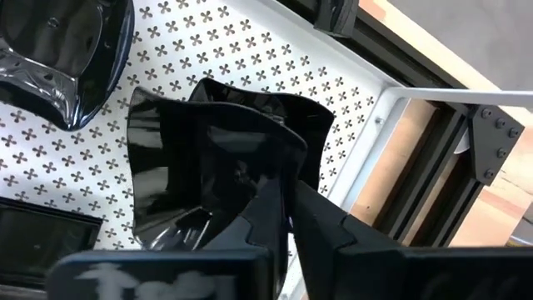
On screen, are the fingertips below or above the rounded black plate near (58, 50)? Below
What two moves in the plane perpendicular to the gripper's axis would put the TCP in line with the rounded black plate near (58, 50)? Left: 0.12 metres, up: 0.05 metres
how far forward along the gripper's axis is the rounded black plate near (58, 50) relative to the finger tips 0.05 metres
